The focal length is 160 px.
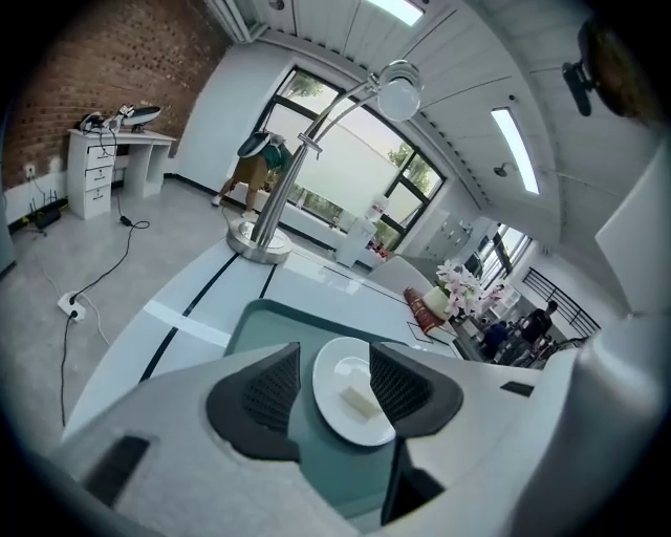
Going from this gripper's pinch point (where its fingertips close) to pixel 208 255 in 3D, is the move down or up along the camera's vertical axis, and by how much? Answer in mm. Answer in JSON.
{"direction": "up", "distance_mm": 71}

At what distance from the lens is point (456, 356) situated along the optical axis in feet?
1.39

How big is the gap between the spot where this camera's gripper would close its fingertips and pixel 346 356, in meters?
0.14

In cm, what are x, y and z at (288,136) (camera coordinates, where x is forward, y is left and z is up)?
(211.9, 76.3, 212.8)

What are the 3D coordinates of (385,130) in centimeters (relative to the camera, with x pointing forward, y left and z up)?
(220.0, -87.8, 237.8)

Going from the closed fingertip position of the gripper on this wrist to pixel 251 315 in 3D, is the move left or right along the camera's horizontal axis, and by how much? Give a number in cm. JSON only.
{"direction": "left", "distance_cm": 11.9}

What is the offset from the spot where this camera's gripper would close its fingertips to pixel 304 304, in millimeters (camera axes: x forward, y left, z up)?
(161, 62, -15)

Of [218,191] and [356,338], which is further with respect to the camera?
[218,191]

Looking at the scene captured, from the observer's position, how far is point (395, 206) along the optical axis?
2951mm

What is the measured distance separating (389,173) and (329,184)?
113.3 centimetres

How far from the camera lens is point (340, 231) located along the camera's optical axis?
9.521 feet

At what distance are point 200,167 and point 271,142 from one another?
138.4cm

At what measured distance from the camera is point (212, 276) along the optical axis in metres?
0.20

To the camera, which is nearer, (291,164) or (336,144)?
(291,164)

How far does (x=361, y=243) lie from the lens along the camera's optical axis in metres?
2.55

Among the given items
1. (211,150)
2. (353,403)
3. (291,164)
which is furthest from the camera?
(211,150)

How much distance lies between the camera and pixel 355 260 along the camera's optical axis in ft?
9.85

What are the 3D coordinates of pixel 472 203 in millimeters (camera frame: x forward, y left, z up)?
(2744, -3069, 1387)

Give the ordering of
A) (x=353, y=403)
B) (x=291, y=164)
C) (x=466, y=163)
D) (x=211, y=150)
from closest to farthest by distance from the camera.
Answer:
(x=353, y=403)
(x=291, y=164)
(x=211, y=150)
(x=466, y=163)

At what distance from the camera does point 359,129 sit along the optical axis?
85.28 inches

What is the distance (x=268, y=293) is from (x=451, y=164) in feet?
11.78

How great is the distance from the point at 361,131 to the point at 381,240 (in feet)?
7.03

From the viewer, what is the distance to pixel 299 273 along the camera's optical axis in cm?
34.1

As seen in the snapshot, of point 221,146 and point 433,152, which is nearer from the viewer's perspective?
point 221,146

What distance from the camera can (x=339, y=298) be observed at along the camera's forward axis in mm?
347

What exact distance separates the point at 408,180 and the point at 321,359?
3.37 meters

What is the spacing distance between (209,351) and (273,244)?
23.7cm
